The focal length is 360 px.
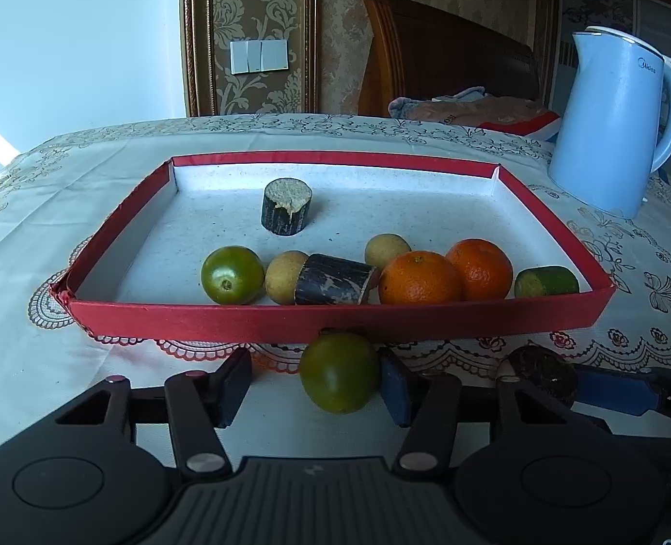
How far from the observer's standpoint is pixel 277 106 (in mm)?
947

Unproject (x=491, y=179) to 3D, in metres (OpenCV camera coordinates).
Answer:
(0.155, -0.090, 0.328)

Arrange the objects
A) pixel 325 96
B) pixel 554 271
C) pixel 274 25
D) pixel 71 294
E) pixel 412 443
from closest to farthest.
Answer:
1. pixel 412 443
2. pixel 71 294
3. pixel 554 271
4. pixel 274 25
5. pixel 325 96

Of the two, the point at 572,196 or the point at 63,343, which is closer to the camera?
the point at 63,343

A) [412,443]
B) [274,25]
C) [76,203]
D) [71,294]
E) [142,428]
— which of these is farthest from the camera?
[274,25]

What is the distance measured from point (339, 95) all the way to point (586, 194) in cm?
96.4

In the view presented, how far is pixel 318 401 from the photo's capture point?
136 millimetres

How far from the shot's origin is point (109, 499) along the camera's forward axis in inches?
1.68

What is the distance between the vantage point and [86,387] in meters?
0.143

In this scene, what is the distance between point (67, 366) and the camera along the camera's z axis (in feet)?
0.491

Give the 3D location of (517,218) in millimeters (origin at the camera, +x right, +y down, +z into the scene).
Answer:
(163, -48, 295)

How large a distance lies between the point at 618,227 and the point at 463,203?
0.208 meters

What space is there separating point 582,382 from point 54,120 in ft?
3.258

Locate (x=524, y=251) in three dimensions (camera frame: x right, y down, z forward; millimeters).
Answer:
(151, -16, 262)

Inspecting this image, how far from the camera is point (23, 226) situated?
0.262 meters

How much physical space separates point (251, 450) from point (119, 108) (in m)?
0.888

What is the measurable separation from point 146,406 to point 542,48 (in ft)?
10.593

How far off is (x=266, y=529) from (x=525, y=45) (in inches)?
111.26

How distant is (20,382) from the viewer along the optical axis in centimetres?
13.4

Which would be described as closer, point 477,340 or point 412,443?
point 412,443

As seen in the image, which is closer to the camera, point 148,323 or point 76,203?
point 148,323

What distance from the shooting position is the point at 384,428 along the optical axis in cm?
14.4

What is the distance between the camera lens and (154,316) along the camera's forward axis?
0.154 metres
